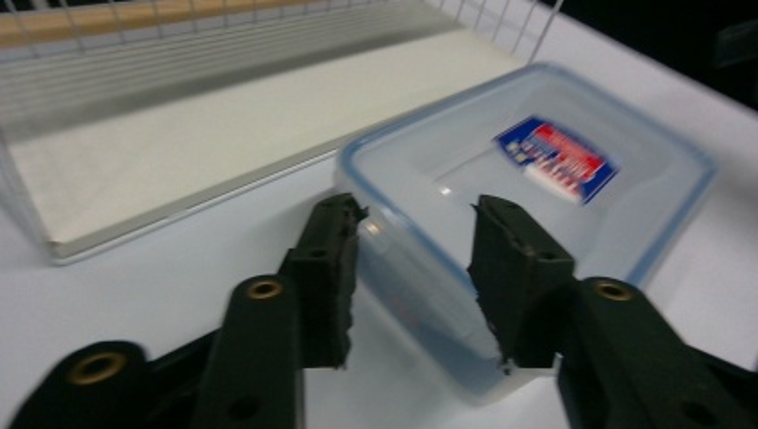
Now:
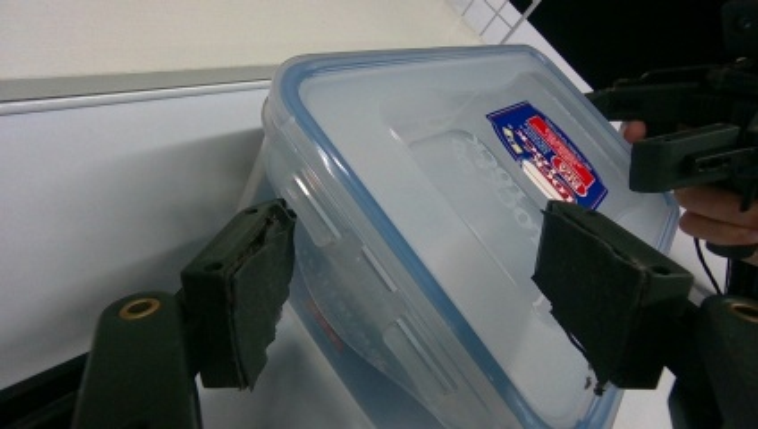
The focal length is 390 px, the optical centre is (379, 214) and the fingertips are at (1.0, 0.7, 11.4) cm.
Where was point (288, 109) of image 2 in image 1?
[347, 175]
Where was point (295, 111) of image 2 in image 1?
[352, 175]
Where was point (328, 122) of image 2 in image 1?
[374, 178]
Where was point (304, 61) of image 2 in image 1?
[354, 140]
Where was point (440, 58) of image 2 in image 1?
[456, 102]
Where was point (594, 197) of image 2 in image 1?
[601, 179]
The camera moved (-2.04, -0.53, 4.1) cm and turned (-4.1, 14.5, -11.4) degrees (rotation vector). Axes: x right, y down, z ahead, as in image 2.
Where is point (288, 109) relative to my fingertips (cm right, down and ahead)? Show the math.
Same point in image 1: (347, 175)
Lens distortion: small
With the camera's turn undone = (347, 175) rotated by (4.1, -14.5, 11.4) degrees = (255, 128)
Disparity in x = 255 − 288 = -33 px
Pixels from centre = 255 − 379 = -124 px
Depth = (focal length × move right − pixels from centre × move ahead) ÷ disparity = (390 × (-2.04) − (-124) × 4.1) ÷ (-33) = (-795.6 − (-508.4)) ÷ (-33) = -287.2 ÷ (-33) = 8.7 cm
Right of the camera = (x − centre x) × depth ÷ focal length = (288 − 379) × 8.7 ÷ 390 = -2.0 cm
Down from the camera = (y − centre y) × depth ÷ focal length = (109 − 214) × 8.7 ÷ 390 = -2.3 cm
From the fingertips = (right, down, depth) − fingertips = (-2.0, -2.3, 8.7) − (1.0, 0.7, 11.4) = (-3.0, -3.0, -2.7) cm
Between the fingers? no
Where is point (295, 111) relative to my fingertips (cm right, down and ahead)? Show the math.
Same point in image 1: (352, 175)
Lens distortion: small
With the camera's turn undone = (352, 175) rotated by (4.1, -14.5, 11.4) degrees = (260, 129)
Disparity in x = 260 − 295 = -35 px
Pixels from centre = 260 − 379 = -119 px
Depth = (focal length × move right − pixels from centre × move ahead) ÷ disparity = (390 × (-2.04) − (-119) × 4.1) ÷ (-35) = (-795.6 − (-487.9)) ÷ (-35) = -307.7 ÷ (-35) = 8.8 cm
Right of the camera = (x − centre x) × depth ÷ focal length = (295 − 379) × 8.8 ÷ 390 = -1.9 cm
Down from the camera = (y − centre y) × depth ÷ focal length = (111 − 214) × 8.8 ÷ 390 = -2.3 cm
From the fingertips = (right, down, depth) − fingertips = (-1.9, -2.3, 8.8) − (1.0, 0.7, 11.4) = (-2.9, -3.0, -2.6) cm
Between the fingers? no
